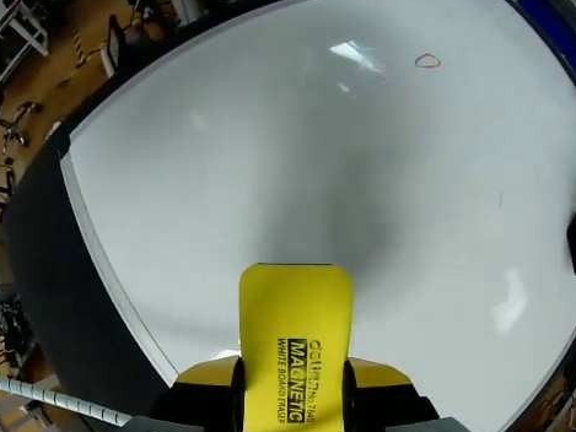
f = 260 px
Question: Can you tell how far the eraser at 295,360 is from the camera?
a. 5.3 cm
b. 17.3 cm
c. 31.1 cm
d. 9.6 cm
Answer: d. 9.6 cm

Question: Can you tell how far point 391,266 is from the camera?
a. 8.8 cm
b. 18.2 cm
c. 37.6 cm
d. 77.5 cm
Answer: b. 18.2 cm

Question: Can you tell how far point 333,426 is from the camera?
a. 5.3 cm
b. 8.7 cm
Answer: b. 8.7 cm

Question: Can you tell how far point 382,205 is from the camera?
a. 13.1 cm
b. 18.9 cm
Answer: b. 18.9 cm

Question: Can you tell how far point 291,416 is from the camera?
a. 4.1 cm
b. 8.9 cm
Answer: b. 8.9 cm

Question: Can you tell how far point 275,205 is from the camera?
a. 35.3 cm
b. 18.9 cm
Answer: b. 18.9 cm

